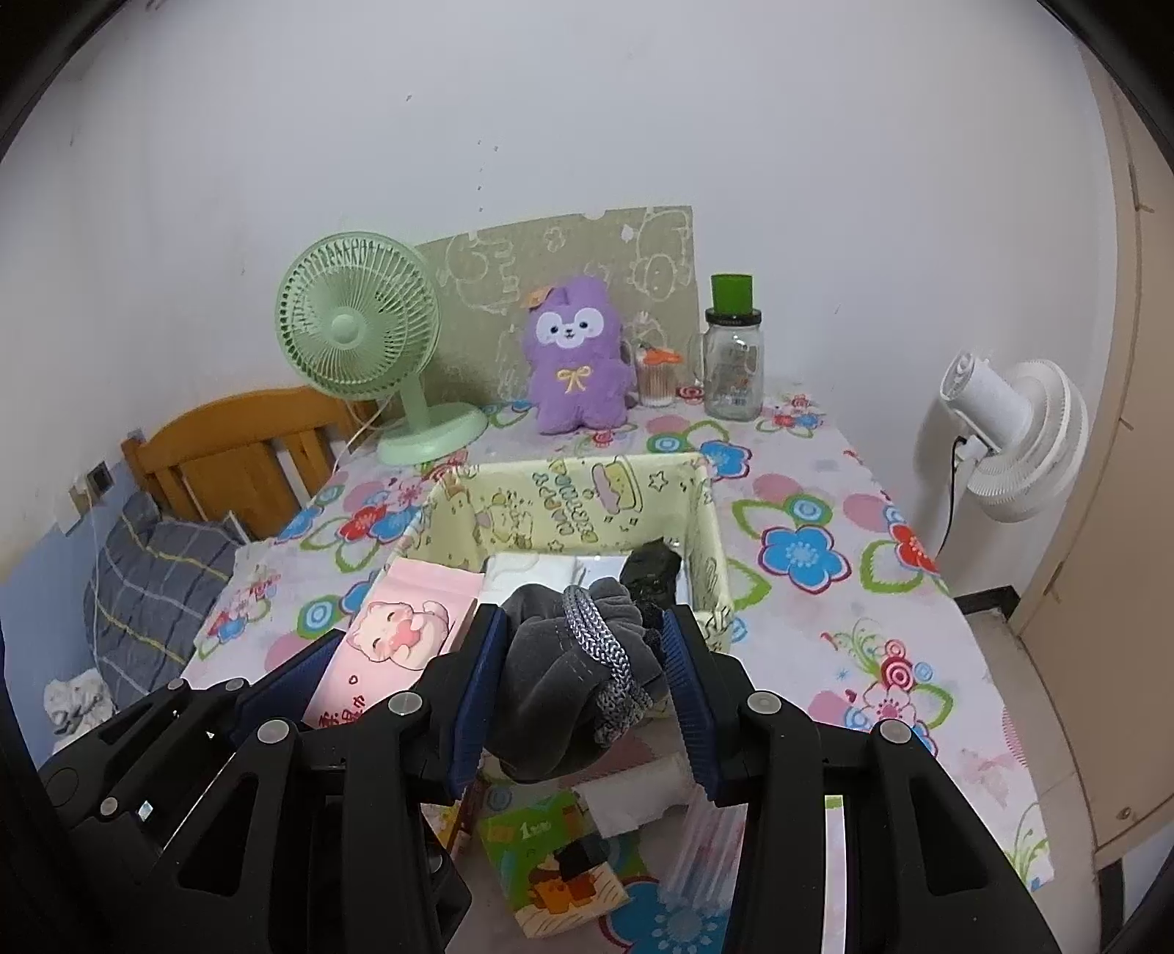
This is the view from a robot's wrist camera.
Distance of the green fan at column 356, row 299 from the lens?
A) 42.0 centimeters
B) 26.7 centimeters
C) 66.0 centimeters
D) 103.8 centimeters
A)
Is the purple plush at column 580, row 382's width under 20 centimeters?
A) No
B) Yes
B)
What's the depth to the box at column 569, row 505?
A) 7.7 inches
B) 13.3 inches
B)
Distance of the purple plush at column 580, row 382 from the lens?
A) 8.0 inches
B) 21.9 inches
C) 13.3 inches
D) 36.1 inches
B)
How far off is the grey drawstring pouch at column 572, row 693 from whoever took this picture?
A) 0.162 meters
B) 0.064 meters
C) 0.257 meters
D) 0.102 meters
D)
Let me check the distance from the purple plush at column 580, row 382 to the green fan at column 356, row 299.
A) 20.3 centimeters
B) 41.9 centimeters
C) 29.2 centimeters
C)
